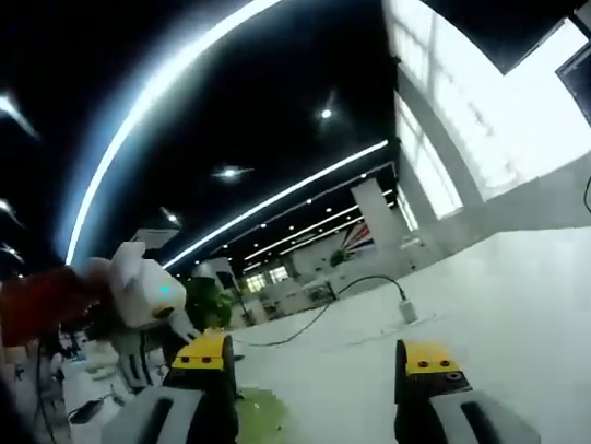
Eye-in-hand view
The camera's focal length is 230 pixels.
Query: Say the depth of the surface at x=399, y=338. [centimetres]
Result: ~37.3 centimetres
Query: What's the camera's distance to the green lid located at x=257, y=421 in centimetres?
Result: ~15.9 centimetres
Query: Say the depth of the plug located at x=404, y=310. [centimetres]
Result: ~42.9 centimetres
